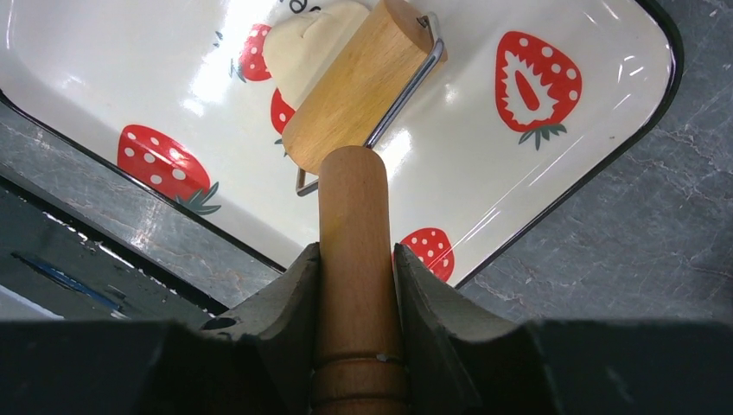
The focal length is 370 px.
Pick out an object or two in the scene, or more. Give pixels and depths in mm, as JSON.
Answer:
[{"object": "pale cream dough", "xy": [307, 43], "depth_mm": 207}, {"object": "cylinder", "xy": [359, 86], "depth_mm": 169}]

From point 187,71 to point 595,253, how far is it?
0.299 m

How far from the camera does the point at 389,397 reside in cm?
9.7

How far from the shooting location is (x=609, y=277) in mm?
271

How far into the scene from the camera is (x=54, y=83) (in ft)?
0.798

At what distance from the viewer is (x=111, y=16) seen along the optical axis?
219mm

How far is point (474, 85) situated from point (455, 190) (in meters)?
0.068

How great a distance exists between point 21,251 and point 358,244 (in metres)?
0.361

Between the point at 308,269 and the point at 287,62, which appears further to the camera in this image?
the point at 287,62

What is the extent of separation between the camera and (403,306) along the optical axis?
0.098 metres

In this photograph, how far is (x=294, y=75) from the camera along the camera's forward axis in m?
0.219

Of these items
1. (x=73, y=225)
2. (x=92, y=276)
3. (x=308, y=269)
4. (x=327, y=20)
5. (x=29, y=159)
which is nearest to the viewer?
(x=308, y=269)

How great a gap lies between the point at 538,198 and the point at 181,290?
30.1cm

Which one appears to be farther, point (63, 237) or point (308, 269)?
point (63, 237)

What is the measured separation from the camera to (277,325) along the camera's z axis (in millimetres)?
72

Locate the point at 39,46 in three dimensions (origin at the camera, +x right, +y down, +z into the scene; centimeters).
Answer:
(-20.4, -10.2, 23.3)

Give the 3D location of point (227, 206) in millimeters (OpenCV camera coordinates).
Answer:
(-101, -2, 275)

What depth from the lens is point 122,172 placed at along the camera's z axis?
257 mm
